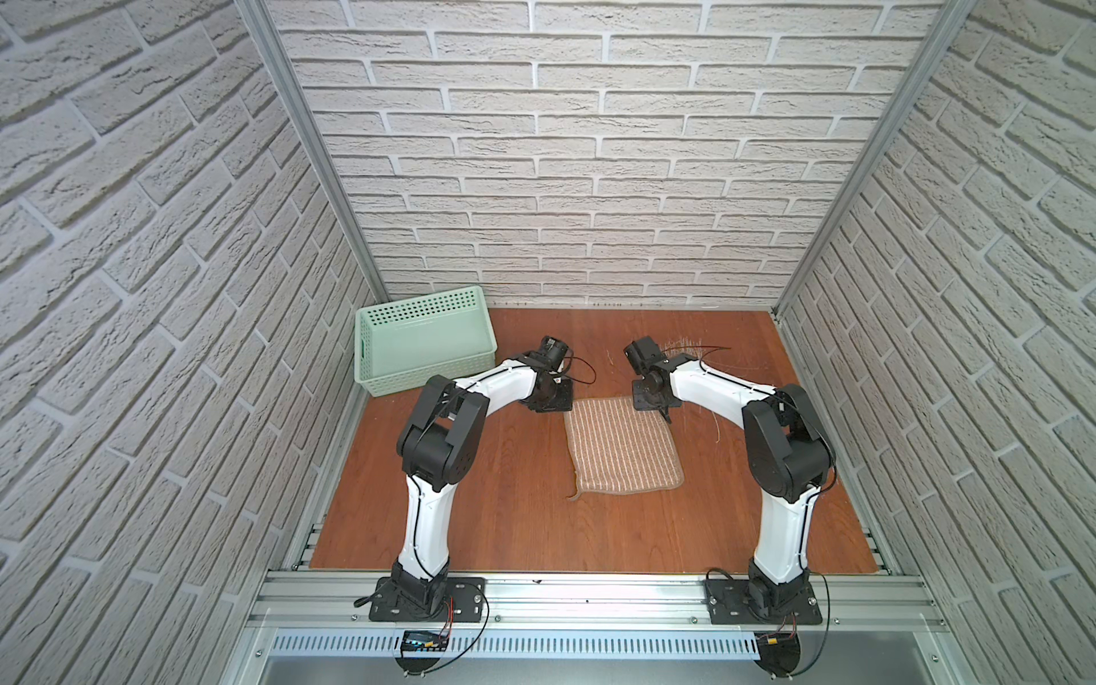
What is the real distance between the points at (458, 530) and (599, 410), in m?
0.41
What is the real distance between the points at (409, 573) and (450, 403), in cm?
28.7
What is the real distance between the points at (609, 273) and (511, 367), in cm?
56.6
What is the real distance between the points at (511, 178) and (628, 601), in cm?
91.9
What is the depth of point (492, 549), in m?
0.82
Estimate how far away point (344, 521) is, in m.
0.85
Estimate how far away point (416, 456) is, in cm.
55.2
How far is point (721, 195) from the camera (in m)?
1.00
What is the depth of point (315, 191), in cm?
92.0
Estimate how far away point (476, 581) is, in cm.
76.9
